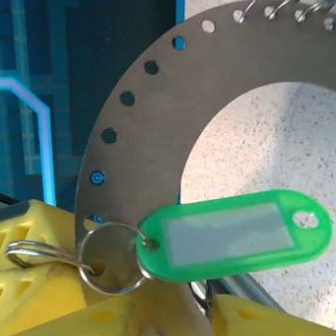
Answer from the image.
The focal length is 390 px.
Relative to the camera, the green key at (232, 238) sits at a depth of 96 mm.
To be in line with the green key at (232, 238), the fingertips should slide 14 mm to the right.
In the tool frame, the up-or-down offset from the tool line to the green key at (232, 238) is 15 mm up.
